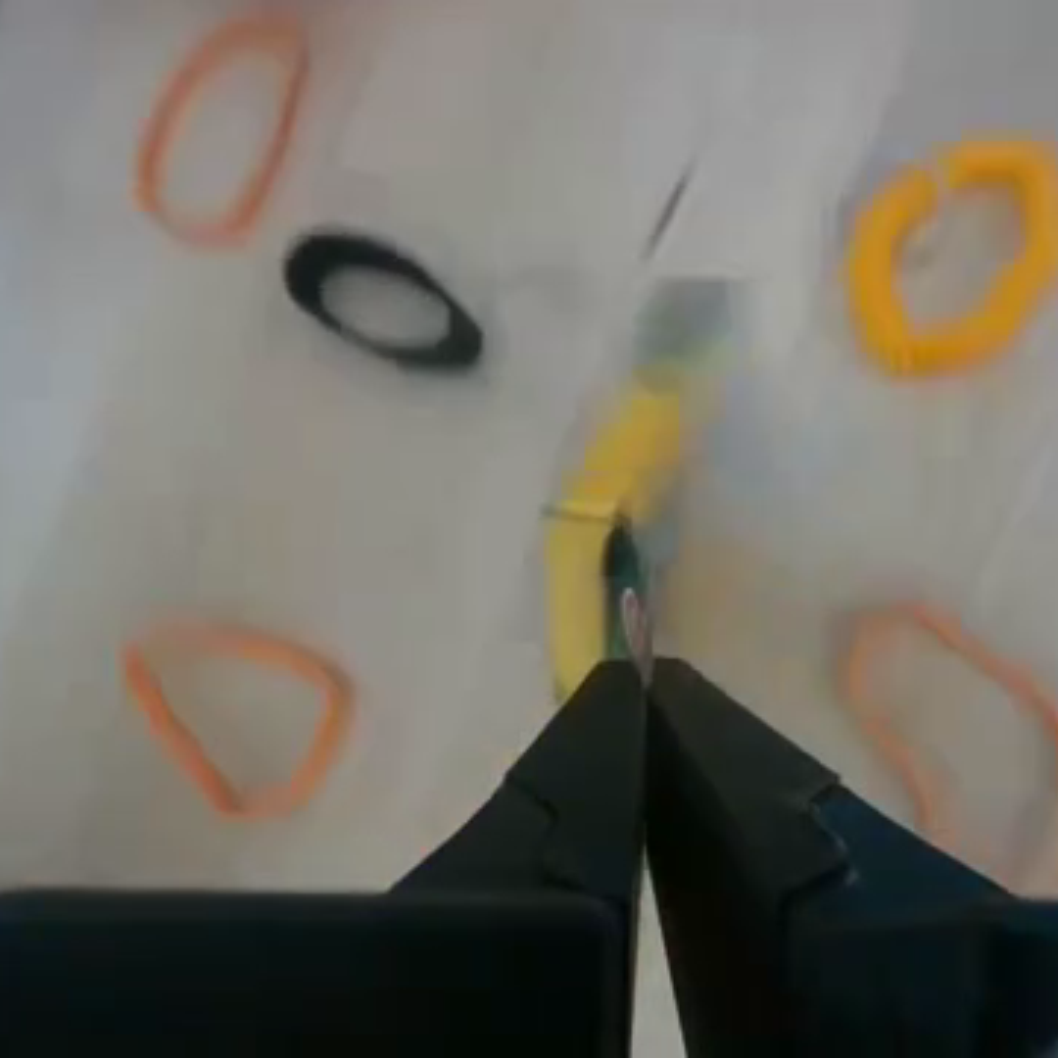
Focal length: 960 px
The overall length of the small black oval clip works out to 59 millimeters.
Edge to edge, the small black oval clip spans 28 millimeters.
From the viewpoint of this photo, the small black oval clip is 259 millimeters away.
